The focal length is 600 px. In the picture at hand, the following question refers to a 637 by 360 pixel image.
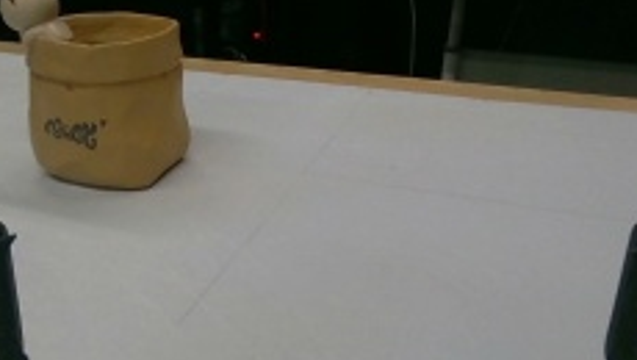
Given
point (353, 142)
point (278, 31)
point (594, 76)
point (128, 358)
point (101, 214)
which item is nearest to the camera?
point (128, 358)

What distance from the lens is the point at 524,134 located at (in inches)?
14.94

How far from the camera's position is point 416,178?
1.064ft

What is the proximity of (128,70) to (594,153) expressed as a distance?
0.841 feet

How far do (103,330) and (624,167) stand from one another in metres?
0.280

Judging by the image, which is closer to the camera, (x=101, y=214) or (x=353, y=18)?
(x=101, y=214)

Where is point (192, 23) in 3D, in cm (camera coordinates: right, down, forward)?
(-36.0, -44.1, 171.4)

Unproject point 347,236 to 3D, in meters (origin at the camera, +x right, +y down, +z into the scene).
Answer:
(0.012, 0.026, 0.272)

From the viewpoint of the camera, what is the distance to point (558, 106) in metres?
0.426

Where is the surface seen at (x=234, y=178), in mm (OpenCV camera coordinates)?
(-46, -1, 322)

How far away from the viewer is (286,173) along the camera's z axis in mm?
329

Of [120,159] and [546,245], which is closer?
[546,245]

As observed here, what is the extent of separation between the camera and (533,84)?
1.719m

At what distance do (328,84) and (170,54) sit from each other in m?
0.190

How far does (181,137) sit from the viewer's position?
0.323m

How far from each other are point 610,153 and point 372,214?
6.09 inches

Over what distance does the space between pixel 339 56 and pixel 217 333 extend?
1.647 meters

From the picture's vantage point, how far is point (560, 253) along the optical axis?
0.862ft

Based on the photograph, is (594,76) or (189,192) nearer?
(189,192)

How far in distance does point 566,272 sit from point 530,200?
0.062 m

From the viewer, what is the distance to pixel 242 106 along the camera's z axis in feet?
1.387

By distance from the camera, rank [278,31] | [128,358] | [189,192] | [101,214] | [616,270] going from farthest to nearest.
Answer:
[278,31], [189,192], [101,214], [616,270], [128,358]

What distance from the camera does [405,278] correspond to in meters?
0.244
